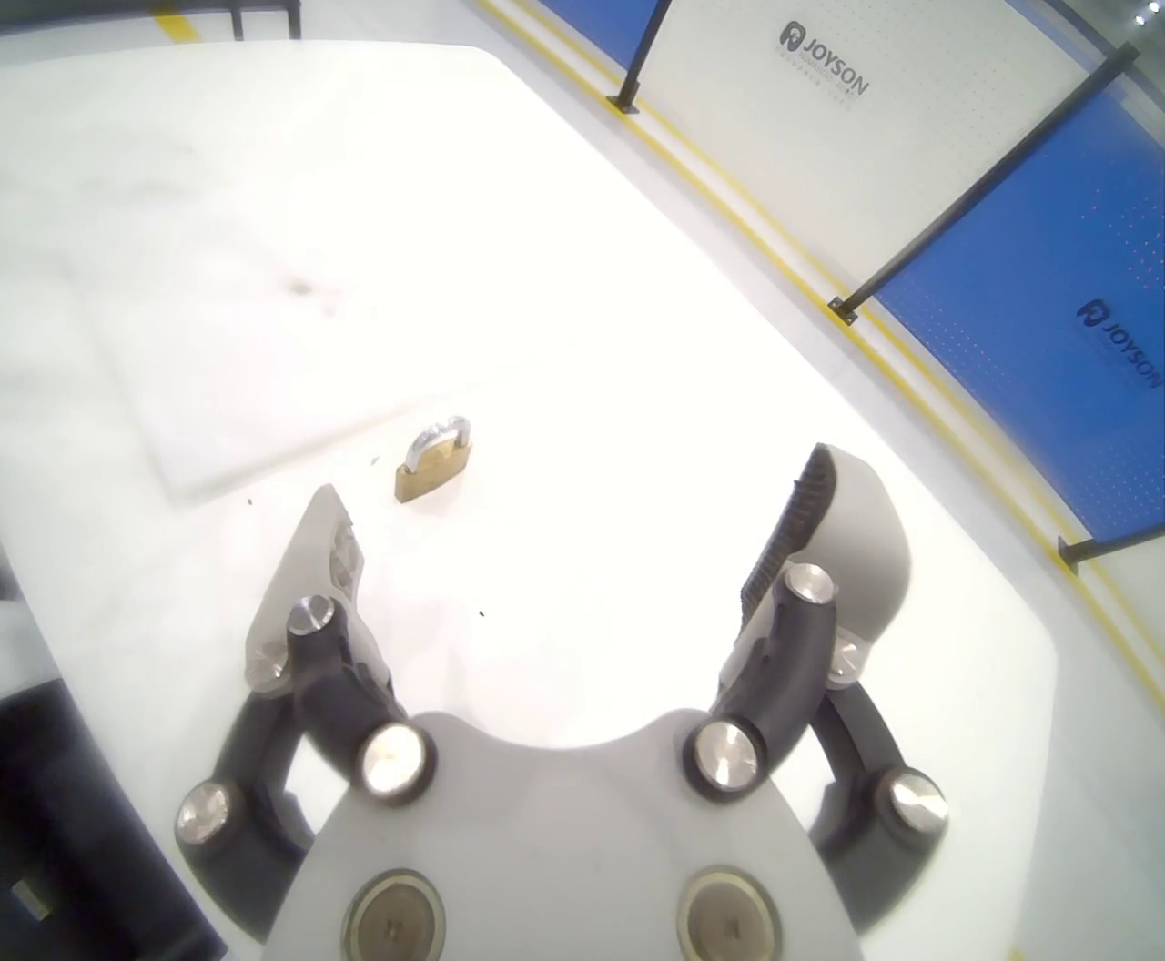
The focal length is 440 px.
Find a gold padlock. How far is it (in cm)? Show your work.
Location: (435, 468)
Edges: (395, 480), (471, 435)
Apparent size = √((471 − 395)² + (480 − 435)²) = 88 px
True size ≈ 4.8 cm
Depth = focal length × true size / apparent size = 440 × 4.8 / 88 = 24.0 cm
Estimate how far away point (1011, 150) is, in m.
1.303
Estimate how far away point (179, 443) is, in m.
0.218
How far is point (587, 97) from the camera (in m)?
1.957
